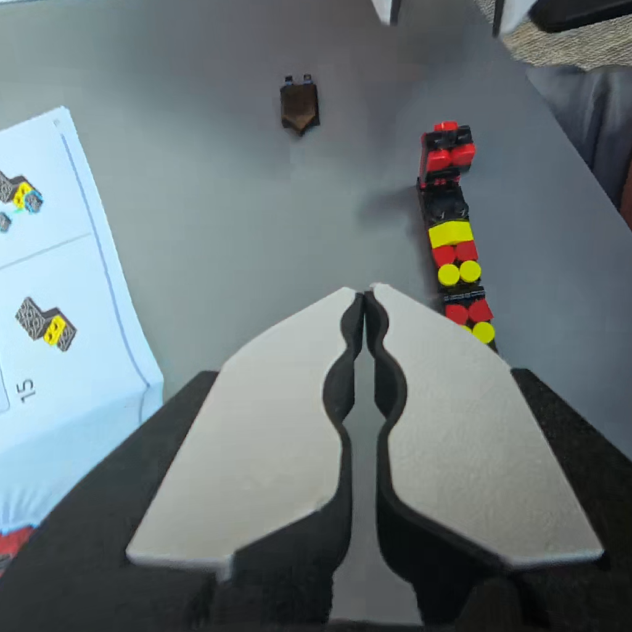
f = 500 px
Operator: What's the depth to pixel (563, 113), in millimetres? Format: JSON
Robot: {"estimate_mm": 342}
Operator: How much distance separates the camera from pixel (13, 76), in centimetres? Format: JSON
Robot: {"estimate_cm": 24.4}
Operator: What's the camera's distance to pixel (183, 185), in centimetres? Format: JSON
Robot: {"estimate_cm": 21.8}
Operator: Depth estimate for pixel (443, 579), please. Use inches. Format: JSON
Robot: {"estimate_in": 2.7}
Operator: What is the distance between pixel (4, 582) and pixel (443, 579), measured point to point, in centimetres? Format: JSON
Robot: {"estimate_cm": 5.6}
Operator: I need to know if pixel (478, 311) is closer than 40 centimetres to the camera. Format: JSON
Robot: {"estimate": true}
